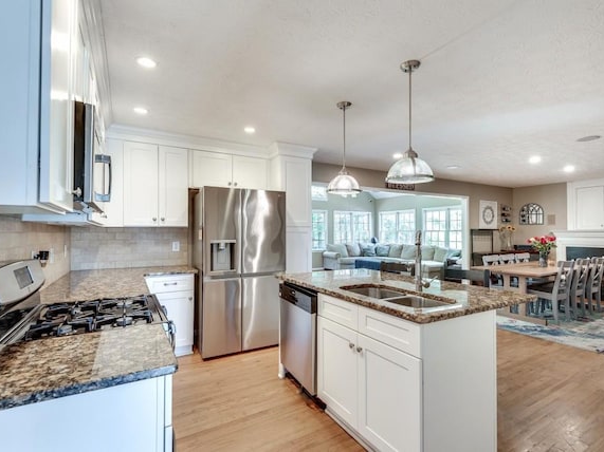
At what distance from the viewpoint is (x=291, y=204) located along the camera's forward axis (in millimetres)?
4045

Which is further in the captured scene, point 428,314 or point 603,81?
point 603,81

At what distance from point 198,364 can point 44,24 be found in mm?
3068

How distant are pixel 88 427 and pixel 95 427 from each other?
0.06ft

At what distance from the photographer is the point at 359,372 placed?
6.40 ft

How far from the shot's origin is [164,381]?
1.08 meters

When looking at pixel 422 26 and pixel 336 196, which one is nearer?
pixel 422 26

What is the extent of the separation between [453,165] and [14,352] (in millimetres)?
5438

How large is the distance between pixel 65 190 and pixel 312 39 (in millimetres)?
1470

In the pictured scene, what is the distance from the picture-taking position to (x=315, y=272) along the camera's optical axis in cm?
305

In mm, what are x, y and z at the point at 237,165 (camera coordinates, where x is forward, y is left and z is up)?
(4002, 778, 739)

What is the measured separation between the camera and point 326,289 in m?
2.26

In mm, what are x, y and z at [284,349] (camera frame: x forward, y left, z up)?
(2879, 154, -1083)

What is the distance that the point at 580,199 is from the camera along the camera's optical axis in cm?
652

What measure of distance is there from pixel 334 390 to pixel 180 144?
9.74 feet

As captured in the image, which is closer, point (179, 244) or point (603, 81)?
point (603, 81)

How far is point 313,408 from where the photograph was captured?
2412mm

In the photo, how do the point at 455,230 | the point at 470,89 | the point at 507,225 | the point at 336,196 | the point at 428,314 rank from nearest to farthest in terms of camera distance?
the point at 428,314, the point at 470,89, the point at 507,225, the point at 455,230, the point at 336,196

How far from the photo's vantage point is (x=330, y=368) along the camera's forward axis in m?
2.24

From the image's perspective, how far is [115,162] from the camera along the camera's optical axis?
11.1 ft

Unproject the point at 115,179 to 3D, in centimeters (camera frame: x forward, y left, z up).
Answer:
(338, 188, 48)

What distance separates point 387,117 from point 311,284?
1.75 meters

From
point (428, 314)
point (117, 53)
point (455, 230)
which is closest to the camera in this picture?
point (428, 314)
